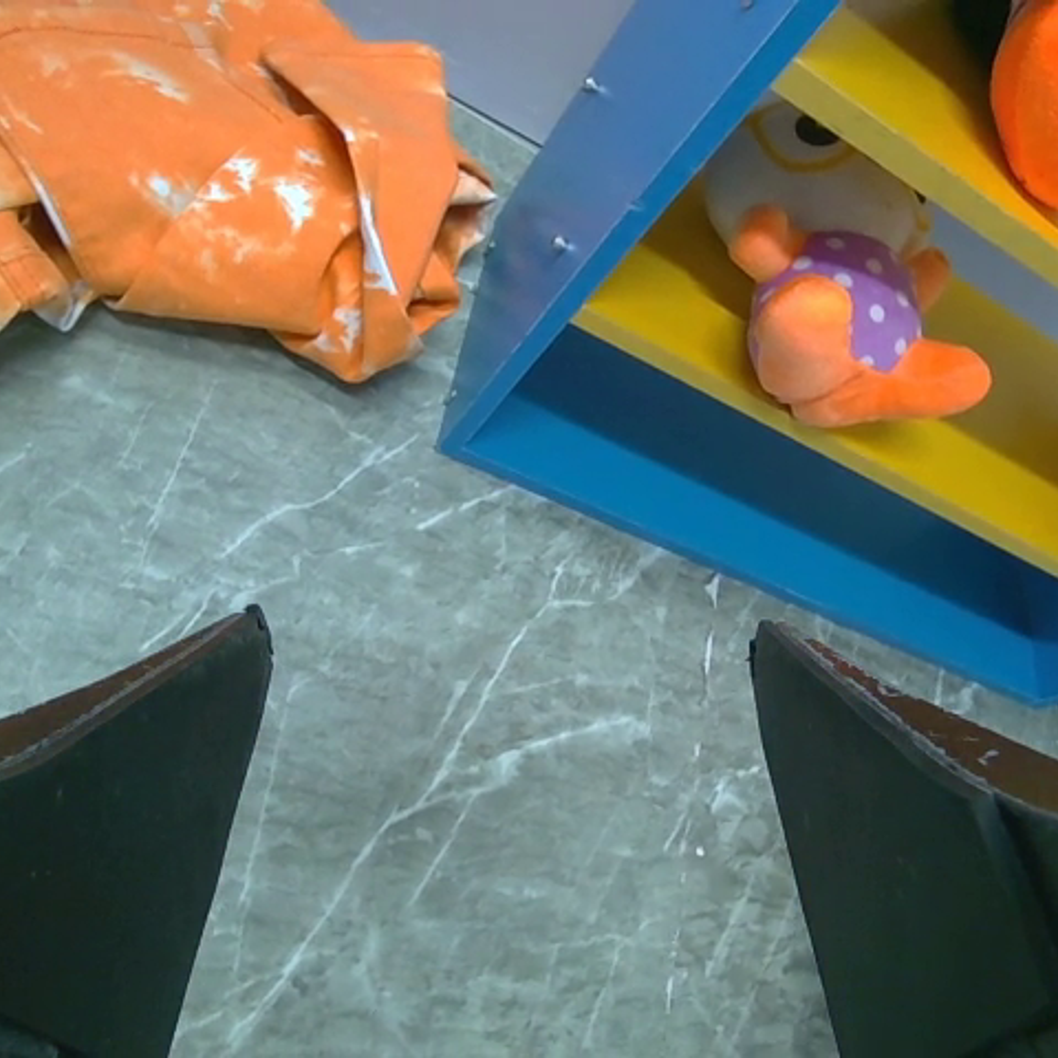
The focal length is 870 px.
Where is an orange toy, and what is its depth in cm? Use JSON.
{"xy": [827, 232], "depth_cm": 38.3}
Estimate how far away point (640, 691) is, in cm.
48.6
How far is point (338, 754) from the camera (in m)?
0.391
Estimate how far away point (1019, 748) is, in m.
0.089
